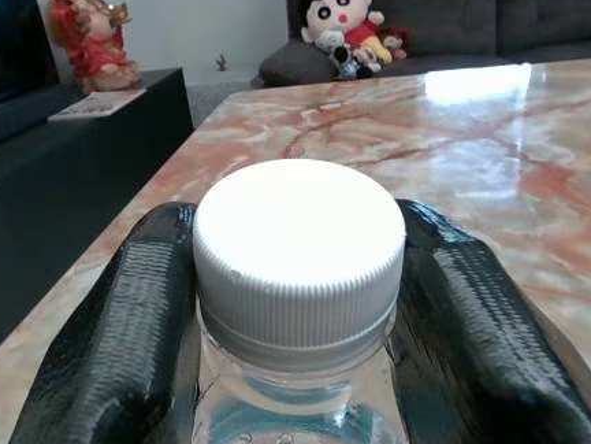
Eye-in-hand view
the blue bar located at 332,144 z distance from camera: No blue bar in this image
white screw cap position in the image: 298,251
